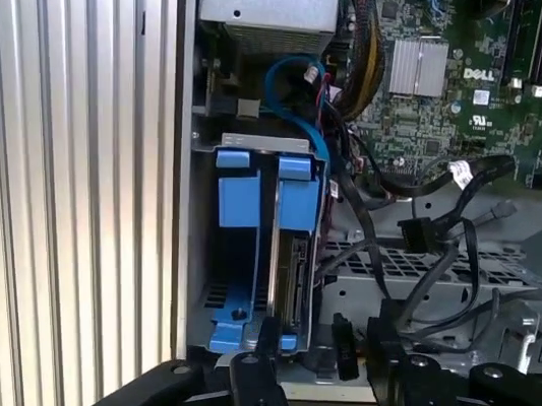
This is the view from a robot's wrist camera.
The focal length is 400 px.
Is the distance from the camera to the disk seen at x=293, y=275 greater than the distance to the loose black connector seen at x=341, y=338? Yep
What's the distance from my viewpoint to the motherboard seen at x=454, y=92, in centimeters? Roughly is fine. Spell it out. Thirty-two centimetres
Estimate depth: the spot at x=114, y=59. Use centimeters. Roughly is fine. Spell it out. Thirty-five centimetres
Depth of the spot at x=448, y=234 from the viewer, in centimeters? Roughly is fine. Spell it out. Thirty-five centimetres
